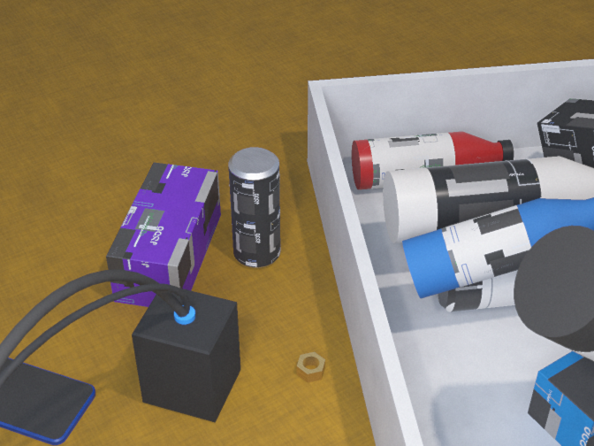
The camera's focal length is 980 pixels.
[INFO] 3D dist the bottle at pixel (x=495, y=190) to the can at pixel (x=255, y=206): 24.8 cm
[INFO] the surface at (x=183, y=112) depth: 131.0 cm
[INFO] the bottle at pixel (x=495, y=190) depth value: 99.8 cm
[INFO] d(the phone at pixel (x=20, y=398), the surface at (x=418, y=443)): 40.1 cm
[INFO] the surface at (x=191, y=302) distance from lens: 90.9 cm
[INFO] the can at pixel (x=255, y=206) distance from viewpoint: 102.3 cm
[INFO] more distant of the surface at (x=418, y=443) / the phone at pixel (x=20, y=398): the phone at pixel (x=20, y=398)
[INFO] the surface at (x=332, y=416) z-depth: 93.7 cm
